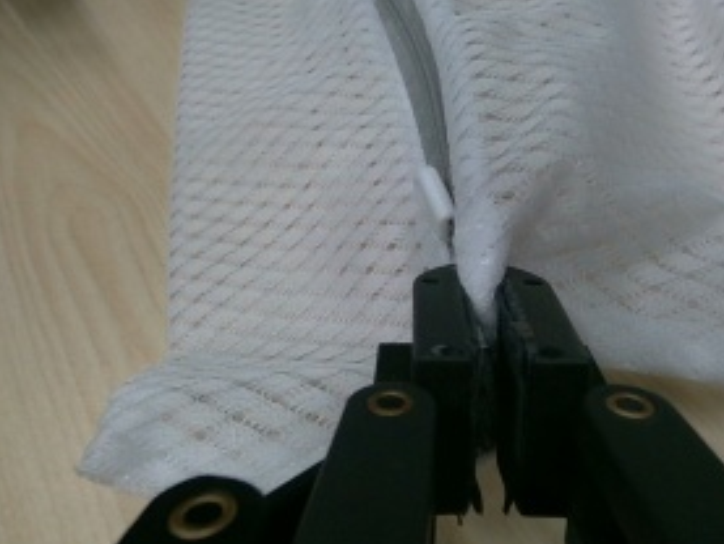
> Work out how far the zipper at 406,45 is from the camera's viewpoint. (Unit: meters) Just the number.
0.172
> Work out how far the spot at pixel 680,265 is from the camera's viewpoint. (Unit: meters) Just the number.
0.114
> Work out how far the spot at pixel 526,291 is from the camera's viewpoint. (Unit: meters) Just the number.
0.089
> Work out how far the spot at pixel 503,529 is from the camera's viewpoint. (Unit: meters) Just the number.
0.104
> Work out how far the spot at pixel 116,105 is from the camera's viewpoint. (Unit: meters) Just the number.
0.202
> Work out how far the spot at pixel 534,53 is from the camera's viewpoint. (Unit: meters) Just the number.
0.156
